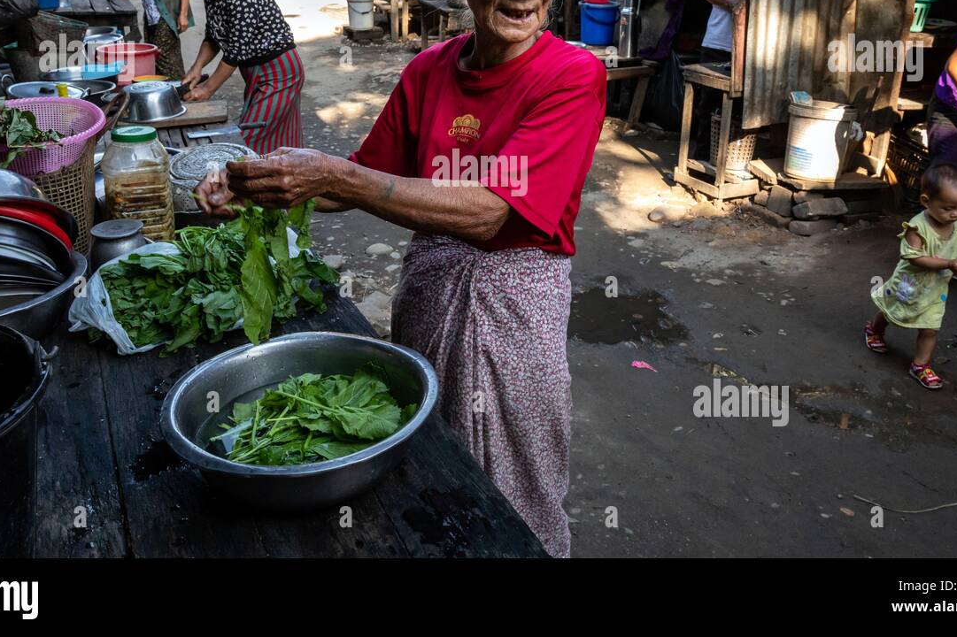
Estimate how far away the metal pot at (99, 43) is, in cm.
579.7
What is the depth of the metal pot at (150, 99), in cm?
455.5
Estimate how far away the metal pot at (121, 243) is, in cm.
259.8
